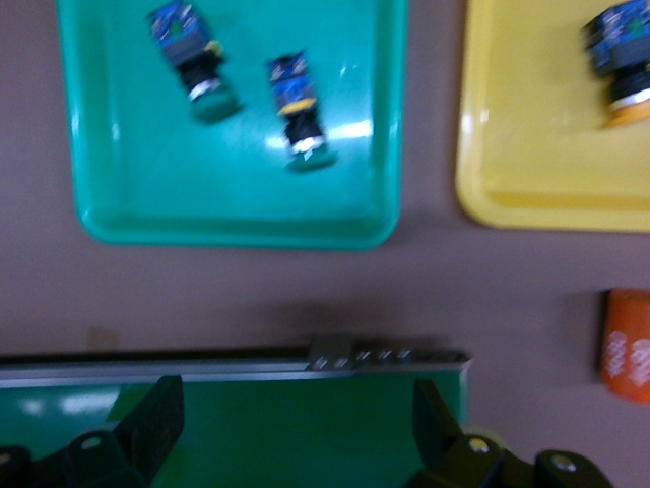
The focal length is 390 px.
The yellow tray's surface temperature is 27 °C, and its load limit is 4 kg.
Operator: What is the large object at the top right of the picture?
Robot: A yellow tray
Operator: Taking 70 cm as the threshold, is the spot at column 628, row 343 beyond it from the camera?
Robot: No
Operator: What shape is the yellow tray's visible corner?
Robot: The visible corner of the yellow tray is rounded.
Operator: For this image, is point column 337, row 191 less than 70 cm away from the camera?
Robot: Yes
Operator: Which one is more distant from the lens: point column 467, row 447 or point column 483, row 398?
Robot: Point column 483, row 398
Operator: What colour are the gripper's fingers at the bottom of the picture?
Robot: The gripper's fingers are black.
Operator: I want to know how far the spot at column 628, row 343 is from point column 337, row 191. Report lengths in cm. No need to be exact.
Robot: 25 cm
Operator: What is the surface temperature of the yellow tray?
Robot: 27 °C
